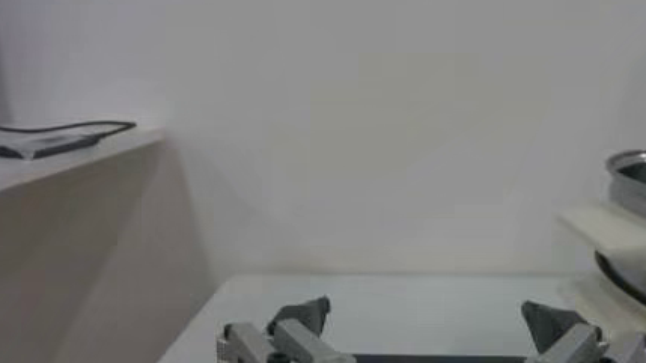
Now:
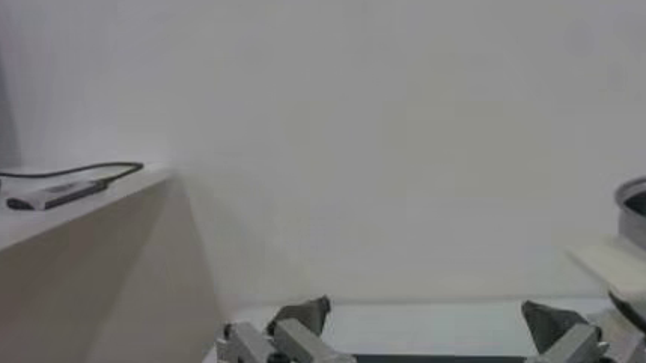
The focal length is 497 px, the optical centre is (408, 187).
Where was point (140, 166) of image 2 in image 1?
[132, 125]
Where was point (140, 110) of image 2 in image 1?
[134, 70]
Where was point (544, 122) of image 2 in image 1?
[540, 98]
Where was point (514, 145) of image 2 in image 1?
[509, 120]
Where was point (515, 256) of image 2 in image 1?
[506, 232]
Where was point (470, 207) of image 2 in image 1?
[463, 180]
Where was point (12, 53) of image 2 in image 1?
[4, 5]
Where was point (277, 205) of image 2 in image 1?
[270, 171]
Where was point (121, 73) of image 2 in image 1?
[115, 30]
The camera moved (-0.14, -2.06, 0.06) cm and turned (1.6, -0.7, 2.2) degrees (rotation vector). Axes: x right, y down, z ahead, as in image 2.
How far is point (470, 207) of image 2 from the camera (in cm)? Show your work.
Match in image 1: (463, 180)
Lens distortion: small
Corrected for the turn = (463, 180) rotated by (-1.6, 0.7, -2.2) degrees = (469, 192)
Disparity in y = 192 - 207 = -15 px
Pixels from centre = 192 - 187 = 5 px
Depth = (focal length * move down - pixels from centre * move ahead) / disparity = (497 * (-2.06) - 5 * 0.06) / (-15) = (-1023.82 - 0.3) / (-15) = -1024.12 / (-15) = 68.3 cm
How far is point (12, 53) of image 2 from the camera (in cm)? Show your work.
Match in image 1: (4, 5)
Lens distortion: small
Corrected for the turn = (4, 5) rotated by (-1.6, 0.7, -2.2) degrees = (11, 37)
Disparity in y = 37 - 53 = -16 px
Pixels from centre = 37 - 187 = -150 px
Depth = (focal length * move down - pixels from centre * move ahead) / disparity = (497 * (-2.06) - (-150) * 0.06) / (-16) = (-1023.82 - (-9)) / (-16) = -1014.82 / (-16) = 63.4 cm
